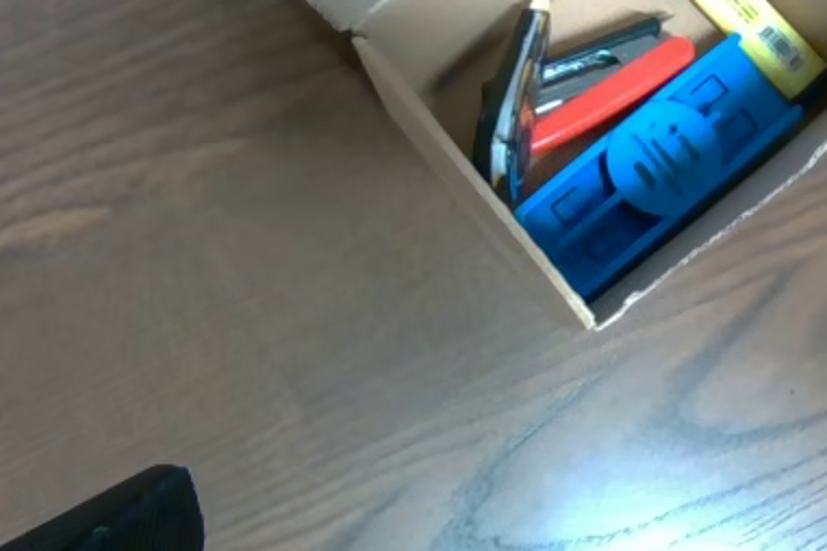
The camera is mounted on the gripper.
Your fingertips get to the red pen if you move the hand 6.2 cm to the right, 0.5 cm up and 26.6 cm forward.
